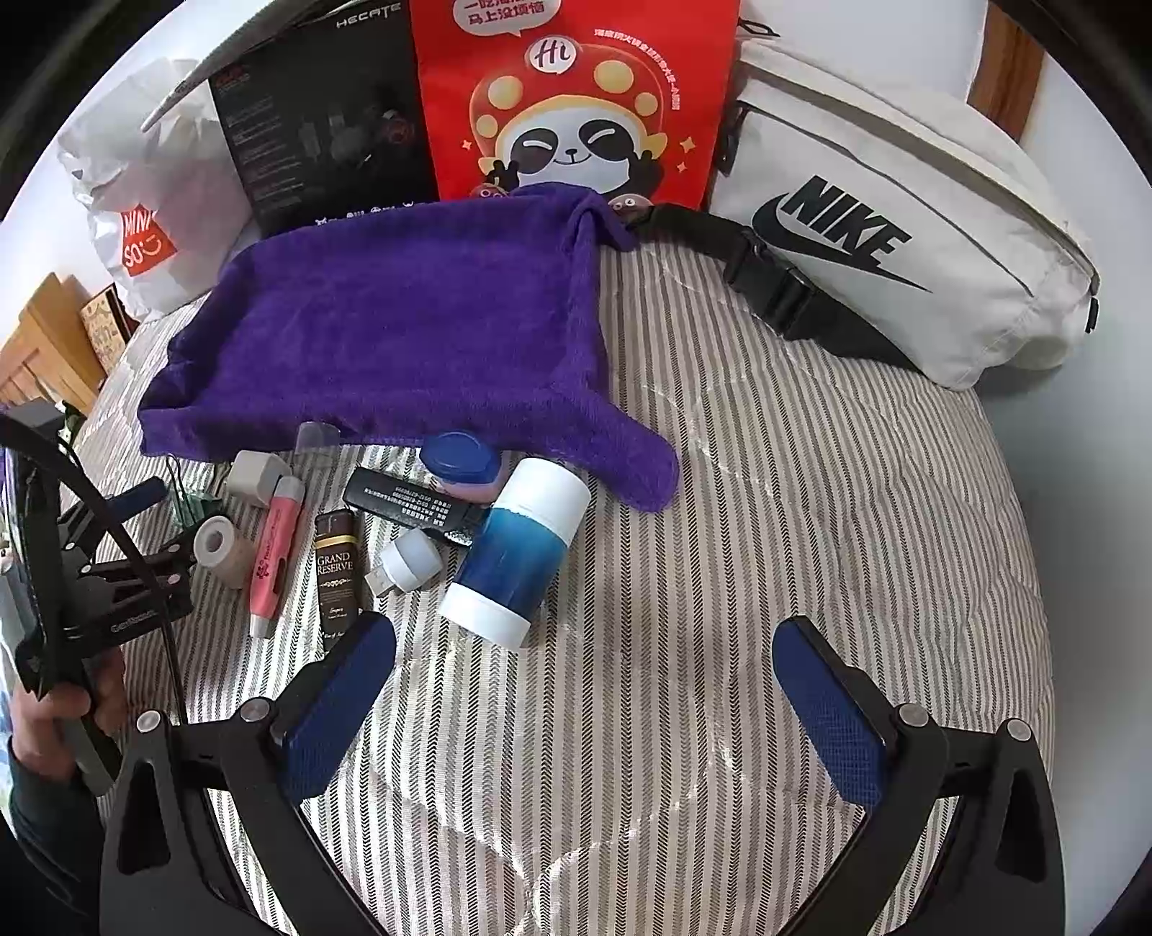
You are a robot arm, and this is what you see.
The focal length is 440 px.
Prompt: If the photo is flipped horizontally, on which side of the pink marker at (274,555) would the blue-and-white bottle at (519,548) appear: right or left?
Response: left

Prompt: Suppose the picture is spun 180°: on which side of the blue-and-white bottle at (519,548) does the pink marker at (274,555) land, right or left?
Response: right

